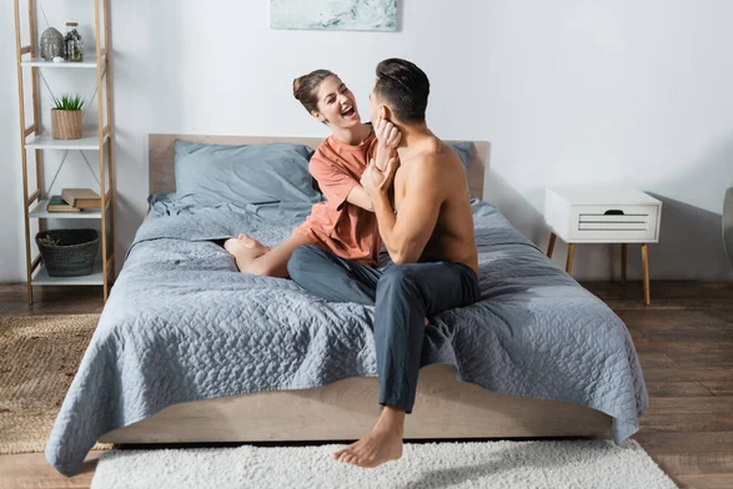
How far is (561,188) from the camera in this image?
4.52m

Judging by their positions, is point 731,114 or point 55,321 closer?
point 55,321

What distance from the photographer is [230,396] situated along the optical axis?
2.64m

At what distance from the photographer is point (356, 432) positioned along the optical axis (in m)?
2.73

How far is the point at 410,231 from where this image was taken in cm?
264

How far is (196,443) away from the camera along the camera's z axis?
109 inches

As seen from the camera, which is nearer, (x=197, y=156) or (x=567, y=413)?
(x=567, y=413)

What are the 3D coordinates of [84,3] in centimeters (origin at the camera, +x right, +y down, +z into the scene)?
(-122, -105, 413)

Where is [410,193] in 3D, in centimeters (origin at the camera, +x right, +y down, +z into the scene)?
(12, -14, 265)

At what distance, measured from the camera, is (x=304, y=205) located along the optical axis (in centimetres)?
402

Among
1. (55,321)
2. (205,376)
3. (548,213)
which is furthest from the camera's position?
(548,213)

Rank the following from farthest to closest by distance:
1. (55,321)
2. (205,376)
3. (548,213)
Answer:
(548,213)
(55,321)
(205,376)

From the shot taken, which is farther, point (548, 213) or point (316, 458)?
point (548, 213)

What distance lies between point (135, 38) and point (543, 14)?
1842 mm

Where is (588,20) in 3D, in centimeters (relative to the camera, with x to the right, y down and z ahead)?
(102, -103, 438)

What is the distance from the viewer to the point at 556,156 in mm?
4523

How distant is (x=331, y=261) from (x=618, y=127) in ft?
7.06

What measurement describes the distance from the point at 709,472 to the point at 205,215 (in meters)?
2.12

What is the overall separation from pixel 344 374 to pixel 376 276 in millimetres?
399

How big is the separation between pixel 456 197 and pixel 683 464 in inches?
39.8

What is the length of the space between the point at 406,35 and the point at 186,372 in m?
2.26

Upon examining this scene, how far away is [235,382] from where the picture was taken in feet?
8.56

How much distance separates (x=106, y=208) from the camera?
14.4 feet
